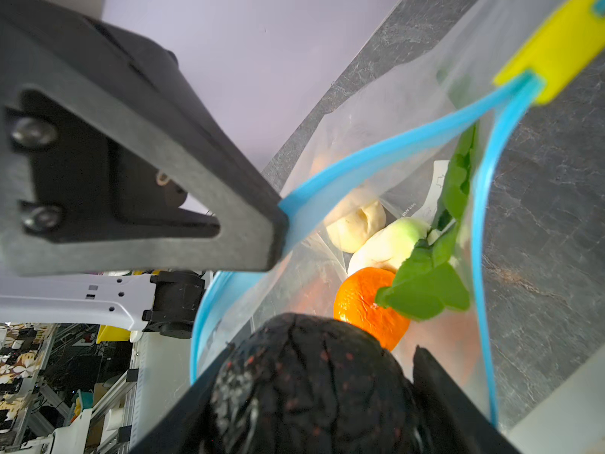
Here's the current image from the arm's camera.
**How far is the surface at (382, 15) from me, looking through this camera?**
17.4 inches

**How much distance separates the camera from the surface at (90, 186)?**
3.2 inches

**Can you tell how far the surface at (556, 127) is from the camera?**
8.1 inches

**Would you say the surface at (584, 279) is behind the surface at (549, 415), depth-wise, from the camera's view?**
yes

